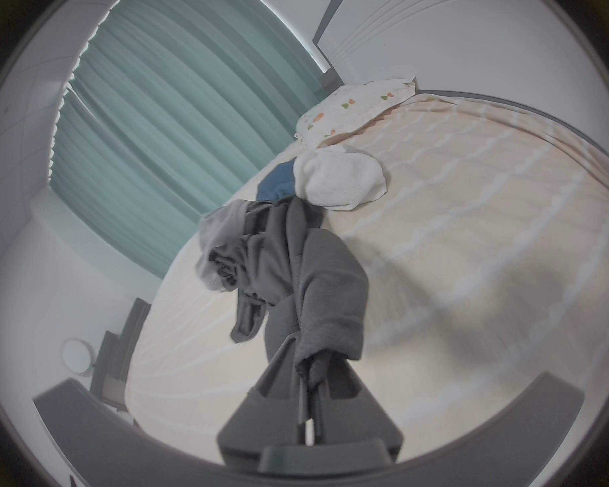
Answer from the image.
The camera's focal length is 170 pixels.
I want to know how far point (399, 367) is from the camera. Use cm. A rough figure will do. Answer in JSON.
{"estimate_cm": 12}
What depth does the camera see point (203, 143) at? Use cm. A rough figure will do. Answer in JSON.
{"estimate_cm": 119}
Estimate the true distance between point (314, 222) and point (239, 212). Use cm. A rough figure will do. Answer in JSON.
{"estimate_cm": 17}
Which is closer to where the photo was taken from, point (239, 212) or point (324, 136)? Answer in JSON.
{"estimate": "point (239, 212)"}
what depth is point (314, 222) at
Use cm. A rough figure will do. Answer in JSON.
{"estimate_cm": 30}
Could you tell me how far apart point (399, 367) and point (365, 213) really are? Use cm. A rough figure will do. Answer in JSON.
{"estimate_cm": 21}
How far does point (452, 160) lie from the point of view of this shot? Use cm. A rough figure will do. Answer in JSON.
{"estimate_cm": 20}
i need the depth for point (365, 213)
Use cm. A rough figure will do. Answer in JSON.
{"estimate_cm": 26}
